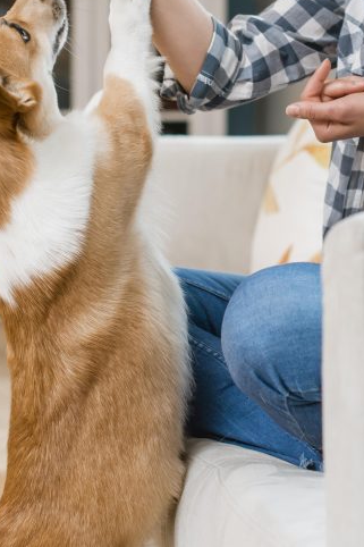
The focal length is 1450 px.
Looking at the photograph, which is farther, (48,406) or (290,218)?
(290,218)

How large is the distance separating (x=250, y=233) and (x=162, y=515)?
1.02 metres

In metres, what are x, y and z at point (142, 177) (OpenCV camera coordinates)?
(-0.04, -0.10, 1.52)

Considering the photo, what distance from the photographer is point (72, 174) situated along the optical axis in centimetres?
145

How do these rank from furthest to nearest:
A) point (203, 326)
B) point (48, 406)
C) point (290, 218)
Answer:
point (290, 218) → point (203, 326) → point (48, 406)

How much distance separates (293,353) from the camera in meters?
1.33

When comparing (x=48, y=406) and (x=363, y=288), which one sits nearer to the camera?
(x=363, y=288)

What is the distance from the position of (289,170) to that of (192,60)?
2.18 feet

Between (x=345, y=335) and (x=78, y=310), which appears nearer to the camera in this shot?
(x=345, y=335)

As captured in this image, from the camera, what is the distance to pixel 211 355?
5.19 feet

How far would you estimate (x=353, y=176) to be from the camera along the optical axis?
1.57m

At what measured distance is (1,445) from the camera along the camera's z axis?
2947mm

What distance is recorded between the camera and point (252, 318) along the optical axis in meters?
1.38

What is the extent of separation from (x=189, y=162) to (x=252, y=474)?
3.66 feet

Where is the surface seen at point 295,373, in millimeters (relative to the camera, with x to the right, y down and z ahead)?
(105, 93, 1343)

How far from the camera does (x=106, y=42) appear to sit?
14.7 ft

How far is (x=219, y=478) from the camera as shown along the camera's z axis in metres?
1.39

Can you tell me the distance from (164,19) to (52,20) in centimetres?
13

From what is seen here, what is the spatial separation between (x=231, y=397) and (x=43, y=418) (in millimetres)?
226

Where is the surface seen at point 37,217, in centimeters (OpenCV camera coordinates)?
(-14, -5, 142)

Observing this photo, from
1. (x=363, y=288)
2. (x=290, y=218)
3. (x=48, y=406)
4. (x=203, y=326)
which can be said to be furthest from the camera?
(x=290, y=218)

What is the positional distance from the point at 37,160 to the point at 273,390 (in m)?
0.33

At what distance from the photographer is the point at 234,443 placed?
1.53m
